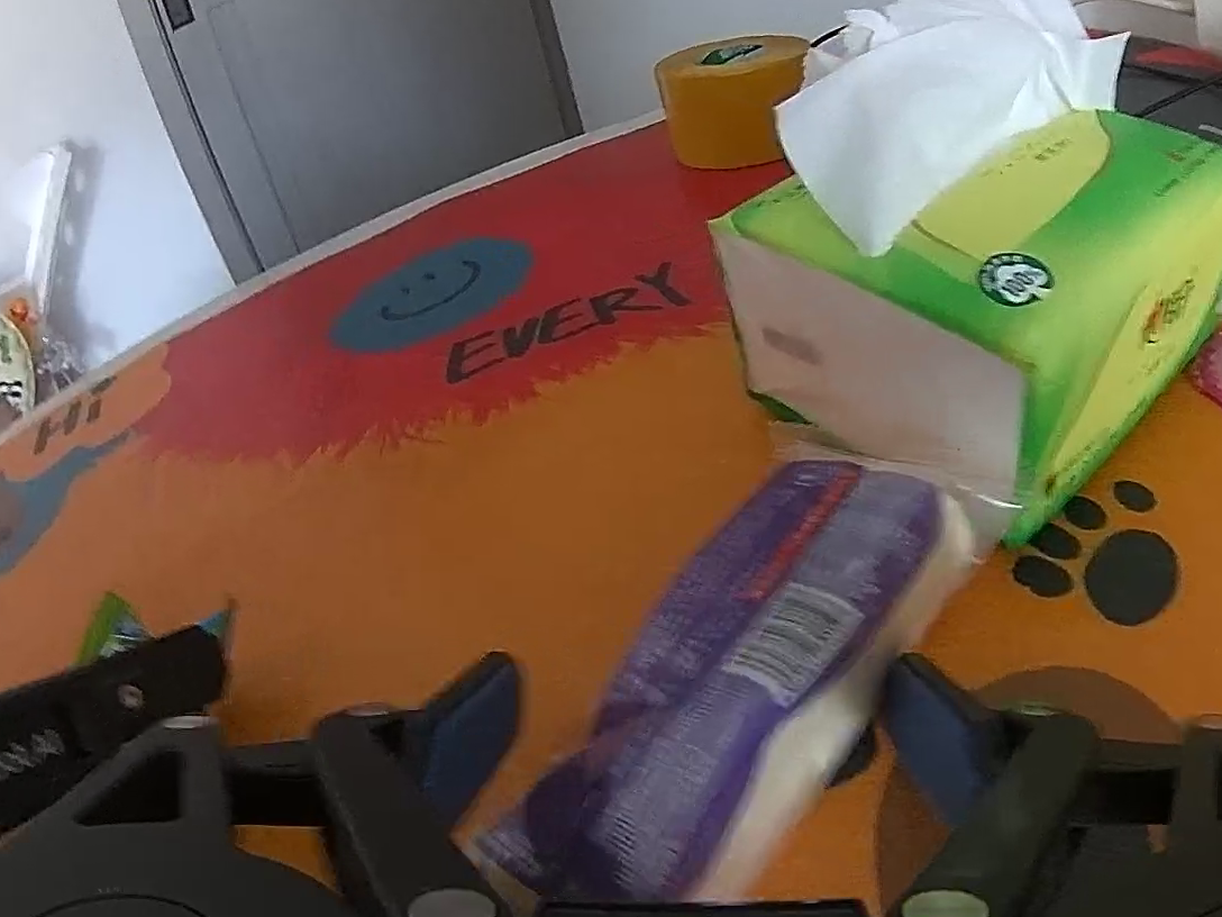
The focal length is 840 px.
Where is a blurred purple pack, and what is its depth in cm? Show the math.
Location: (746, 673)
Edge pixels: (644, 623), (836, 768)
Span in the image = √((836 − 644)² + (768 − 623)²) = 241 px
Real span ≈ 3.8 cm
Distance from the camera = focal length × real span ÷ span in the image = 840 × 3.8 ÷ 241 = 13.2 cm
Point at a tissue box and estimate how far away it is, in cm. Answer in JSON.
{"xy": [993, 291], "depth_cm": 15.9}
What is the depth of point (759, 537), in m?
0.138
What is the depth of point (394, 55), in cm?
157.6
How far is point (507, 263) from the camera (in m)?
0.358
